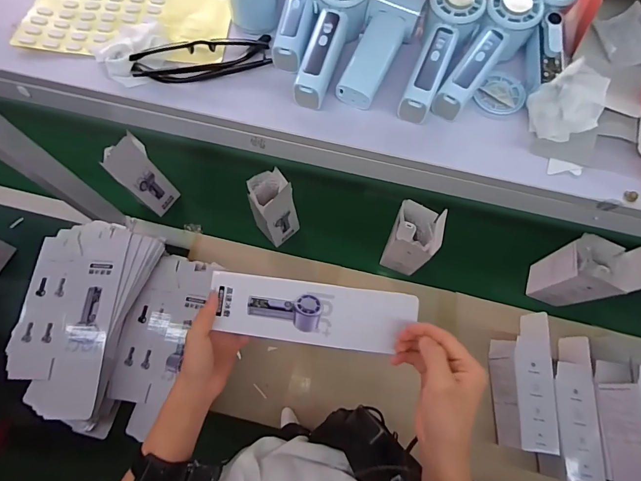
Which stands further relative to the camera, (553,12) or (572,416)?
(572,416)

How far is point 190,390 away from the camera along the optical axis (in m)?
0.439

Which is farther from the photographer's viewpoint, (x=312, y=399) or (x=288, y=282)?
(x=312, y=399)

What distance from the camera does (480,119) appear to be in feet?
1.324

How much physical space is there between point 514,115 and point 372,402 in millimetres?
564

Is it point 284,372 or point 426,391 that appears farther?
point 284,372

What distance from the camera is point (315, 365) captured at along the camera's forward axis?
2.497ft

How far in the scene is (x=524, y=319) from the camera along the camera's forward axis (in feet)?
2.466

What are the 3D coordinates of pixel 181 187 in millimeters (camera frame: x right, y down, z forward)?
(-319, -123, 861)

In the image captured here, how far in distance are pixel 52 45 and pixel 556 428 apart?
926 mm

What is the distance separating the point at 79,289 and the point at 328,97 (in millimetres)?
503

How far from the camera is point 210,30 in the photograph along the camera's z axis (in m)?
0.448

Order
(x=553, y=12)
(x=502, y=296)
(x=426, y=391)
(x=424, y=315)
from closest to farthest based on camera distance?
(x=426, y=391) → (x=553, y=12) → (x=424, y=315) → (x=502, y=296)

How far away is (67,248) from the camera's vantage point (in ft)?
2.069

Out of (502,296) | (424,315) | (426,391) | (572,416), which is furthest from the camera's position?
(502,296)

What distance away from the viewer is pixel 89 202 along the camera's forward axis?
0.757m

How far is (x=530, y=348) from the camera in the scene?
2.303 ft

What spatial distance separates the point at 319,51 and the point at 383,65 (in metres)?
0.071

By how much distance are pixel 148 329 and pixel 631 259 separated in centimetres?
82.8

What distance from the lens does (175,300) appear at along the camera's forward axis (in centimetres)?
67.9

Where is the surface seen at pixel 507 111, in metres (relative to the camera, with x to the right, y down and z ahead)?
(0.205, -0.141, 0.405)

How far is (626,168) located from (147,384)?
0.724 metres

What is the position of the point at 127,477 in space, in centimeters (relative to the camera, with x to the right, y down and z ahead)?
(-21.5, 26.3, 42.4)
